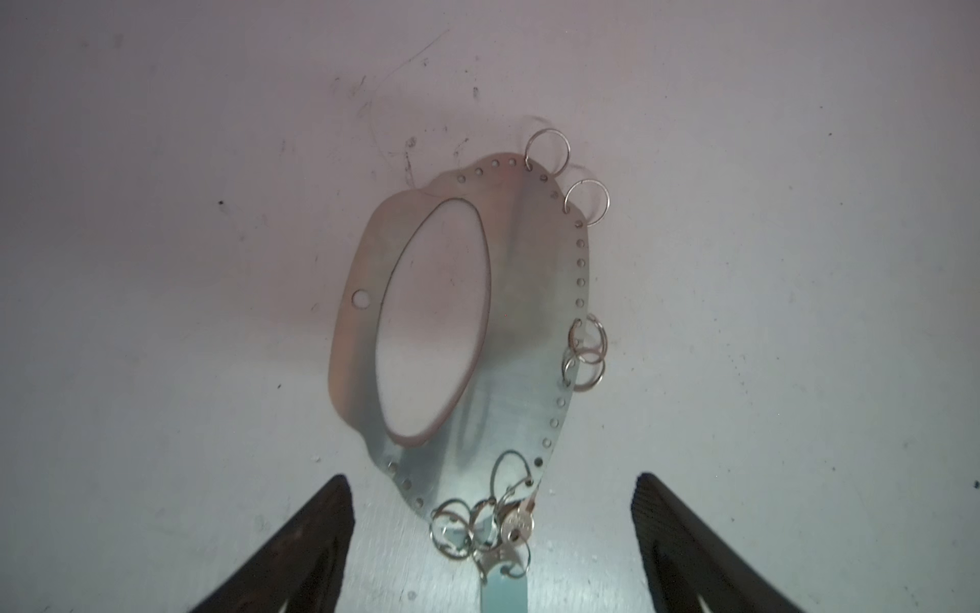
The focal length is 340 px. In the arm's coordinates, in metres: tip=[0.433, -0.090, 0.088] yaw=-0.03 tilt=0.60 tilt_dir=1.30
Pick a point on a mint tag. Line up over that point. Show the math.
Mint tag: at (504, 591)
Going straight down, the gripper lands at: (464, 430)
Offset right in the picture ≈ 0.020 m
Offset up in the picture ≈ -0.072 m
Picture right, in the arm's axes = (cos(yaw), sin(yaw)) = (cos(-0.03), sin(-0.03)) = (1.000, -0.030)
Picture up, in the arm's axes = (-sin(yaw), cos(yaw)) = (0.030, 1.000)
Move = offset right × picture right + offset up × picture up = 0.020 × (1.000, -0.030) + (-0.072) × (0.030, 1.000) = (0.018, -0.073) m
Target = tip + move = (0.433, -0.090) + (0.018, -0.073) = (0.451, -0.163) m
Distance to move = √(0.018² + (-0.073)²) = 0.075 m
Lined up before the move (within 0.02 m)? 0.075 ≥ 0.02, so no
